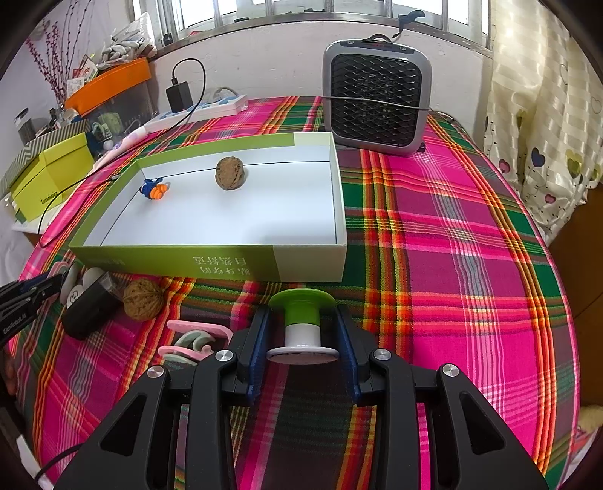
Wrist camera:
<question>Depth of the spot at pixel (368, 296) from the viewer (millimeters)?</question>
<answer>~134 mm</answer>
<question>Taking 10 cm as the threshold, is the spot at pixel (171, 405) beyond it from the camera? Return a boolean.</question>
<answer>false</answer>
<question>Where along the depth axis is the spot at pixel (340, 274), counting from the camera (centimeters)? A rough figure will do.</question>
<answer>~13 cm</answer>
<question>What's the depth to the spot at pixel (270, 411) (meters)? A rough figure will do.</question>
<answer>~0.10 m</answer>
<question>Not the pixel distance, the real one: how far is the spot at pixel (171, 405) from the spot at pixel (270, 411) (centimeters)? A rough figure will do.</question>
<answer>~6 cm</answer>
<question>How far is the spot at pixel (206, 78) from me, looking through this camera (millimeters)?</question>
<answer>~458 mm</answer>
